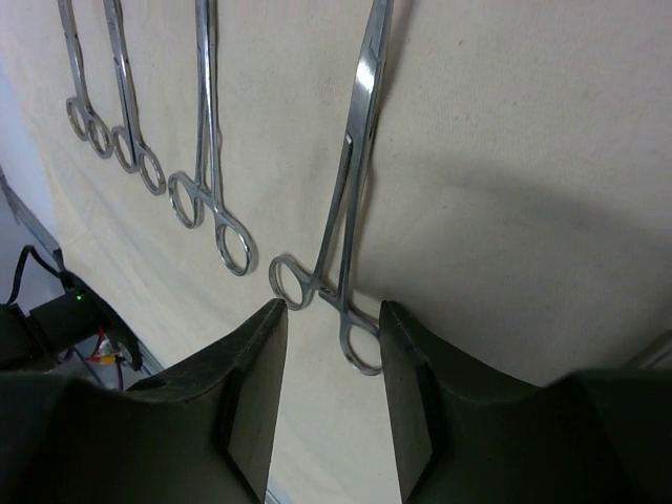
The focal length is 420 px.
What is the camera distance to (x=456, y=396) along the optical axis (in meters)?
0.06

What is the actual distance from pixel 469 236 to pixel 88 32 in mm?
226

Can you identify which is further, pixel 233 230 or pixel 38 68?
pixel 38 68

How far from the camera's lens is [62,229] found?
0.44 metres

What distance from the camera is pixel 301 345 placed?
19.7 cm

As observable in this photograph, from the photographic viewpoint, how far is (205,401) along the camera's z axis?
0.06 metres

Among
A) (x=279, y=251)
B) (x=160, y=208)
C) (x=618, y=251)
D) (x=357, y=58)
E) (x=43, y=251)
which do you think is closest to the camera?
(x=618, y=251)

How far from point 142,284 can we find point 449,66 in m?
0.31

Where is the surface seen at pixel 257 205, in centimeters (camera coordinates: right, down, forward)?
(-3.2, -1.9, 17.3)

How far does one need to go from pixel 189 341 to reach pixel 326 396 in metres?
0.15

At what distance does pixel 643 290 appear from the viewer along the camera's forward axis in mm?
87

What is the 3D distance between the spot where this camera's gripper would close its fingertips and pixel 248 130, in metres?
0.07

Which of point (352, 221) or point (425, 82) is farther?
point (352, 221)

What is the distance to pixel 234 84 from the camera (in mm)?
151

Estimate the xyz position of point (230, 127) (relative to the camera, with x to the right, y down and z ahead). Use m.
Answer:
(-0.041, -0.049, 0.164)

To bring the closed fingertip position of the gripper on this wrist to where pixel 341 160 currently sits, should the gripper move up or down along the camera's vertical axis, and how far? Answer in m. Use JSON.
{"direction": "up", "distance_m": 0.047}

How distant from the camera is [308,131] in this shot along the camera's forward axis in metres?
0.14

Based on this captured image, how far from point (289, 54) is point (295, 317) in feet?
0.37

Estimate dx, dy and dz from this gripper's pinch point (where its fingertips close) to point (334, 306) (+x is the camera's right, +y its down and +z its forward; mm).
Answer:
(3, 3, 14)

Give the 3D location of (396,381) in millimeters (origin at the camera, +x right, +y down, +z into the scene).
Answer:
(16, 34, 107)

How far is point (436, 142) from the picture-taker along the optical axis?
105 millimetres

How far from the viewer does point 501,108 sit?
0.299 ft

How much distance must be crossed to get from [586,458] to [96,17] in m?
0.26

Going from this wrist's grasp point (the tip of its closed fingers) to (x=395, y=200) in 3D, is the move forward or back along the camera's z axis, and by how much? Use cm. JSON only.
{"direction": "back", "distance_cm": 2.7}

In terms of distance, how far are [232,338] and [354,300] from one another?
0.206 feet

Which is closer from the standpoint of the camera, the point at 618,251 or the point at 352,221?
the point at 618,251

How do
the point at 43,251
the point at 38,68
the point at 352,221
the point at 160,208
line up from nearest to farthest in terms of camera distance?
the point at 352,221 < the point at 160,208 < the point at 38,68 < the point at 43,251
